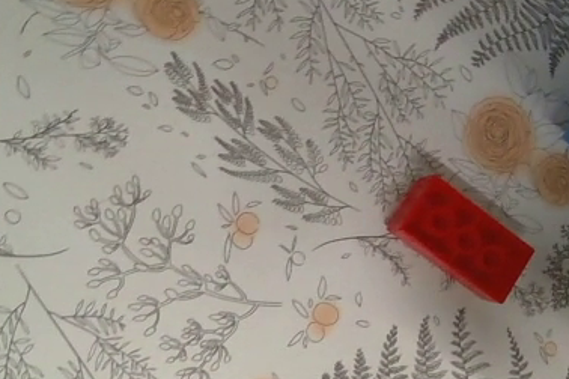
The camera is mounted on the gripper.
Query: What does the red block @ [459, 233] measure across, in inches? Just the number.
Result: 1.4
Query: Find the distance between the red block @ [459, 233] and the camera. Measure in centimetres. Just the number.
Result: 27.7
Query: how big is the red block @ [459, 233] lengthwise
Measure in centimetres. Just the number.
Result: 6.8
